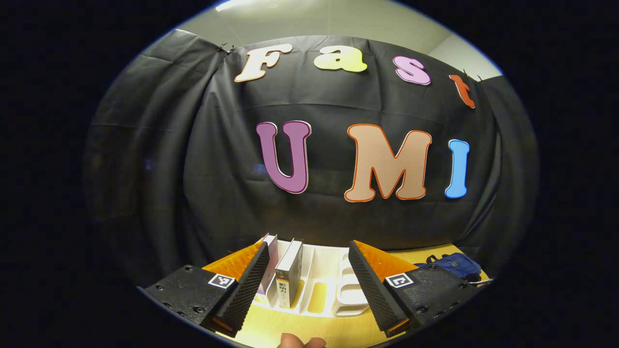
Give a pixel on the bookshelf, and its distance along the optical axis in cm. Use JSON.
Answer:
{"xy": [324, 290], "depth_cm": 37.1}

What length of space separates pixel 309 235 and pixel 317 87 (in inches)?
27.56

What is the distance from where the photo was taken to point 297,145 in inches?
18.02

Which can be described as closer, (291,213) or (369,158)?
(369,158)

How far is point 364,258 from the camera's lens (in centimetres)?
10.2

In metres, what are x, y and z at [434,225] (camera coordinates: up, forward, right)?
(-0.242, 0.500, 0.566)

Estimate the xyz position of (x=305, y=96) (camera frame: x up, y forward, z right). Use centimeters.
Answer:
(35.1, 50.8, -1.2)

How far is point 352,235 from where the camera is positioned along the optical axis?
58.5cm

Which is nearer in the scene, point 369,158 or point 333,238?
point 369,158

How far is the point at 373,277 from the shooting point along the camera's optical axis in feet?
0.240

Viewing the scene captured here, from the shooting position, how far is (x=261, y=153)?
596 mm

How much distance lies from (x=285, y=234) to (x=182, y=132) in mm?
713

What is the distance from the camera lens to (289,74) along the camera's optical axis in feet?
1.655

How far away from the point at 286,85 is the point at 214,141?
40.1cm

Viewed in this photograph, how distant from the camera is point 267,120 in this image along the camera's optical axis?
0.543 m

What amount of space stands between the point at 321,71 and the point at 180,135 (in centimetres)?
66.8

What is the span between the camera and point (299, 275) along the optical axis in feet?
1.241
